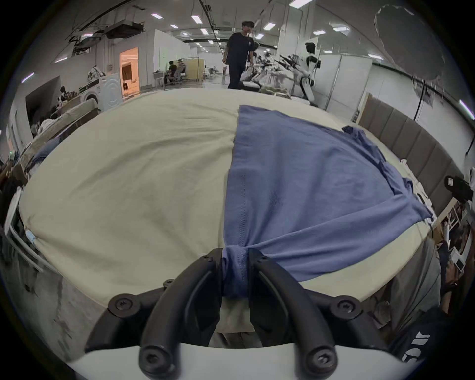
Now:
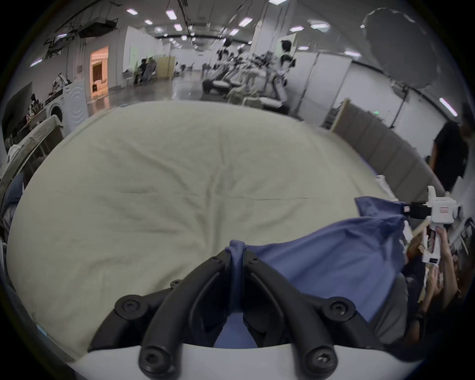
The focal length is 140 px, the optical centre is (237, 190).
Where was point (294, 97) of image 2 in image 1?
[322, 99]
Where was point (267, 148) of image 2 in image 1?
[300, 115]
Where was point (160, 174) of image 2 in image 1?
[217, 112]
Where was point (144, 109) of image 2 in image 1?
[189, 90]
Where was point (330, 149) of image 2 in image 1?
hidden
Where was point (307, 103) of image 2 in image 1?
[334, 104]
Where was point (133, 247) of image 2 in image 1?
[196, 136]
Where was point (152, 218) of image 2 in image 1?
[214, 126]
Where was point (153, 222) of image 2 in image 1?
[215, 127]
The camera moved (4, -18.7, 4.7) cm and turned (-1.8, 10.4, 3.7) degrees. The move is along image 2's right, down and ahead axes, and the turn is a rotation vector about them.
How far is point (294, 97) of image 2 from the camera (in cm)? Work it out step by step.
Same point in image 1: (322, 99)
Lens distortion: too large to triangulate
Estimated depth ≈ 294.1 cm
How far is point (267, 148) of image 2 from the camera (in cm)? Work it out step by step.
Same point in image 1: (300, 115)
Lens distortion: too large to triangulate
Estimated depth ≈ 46.2 cm
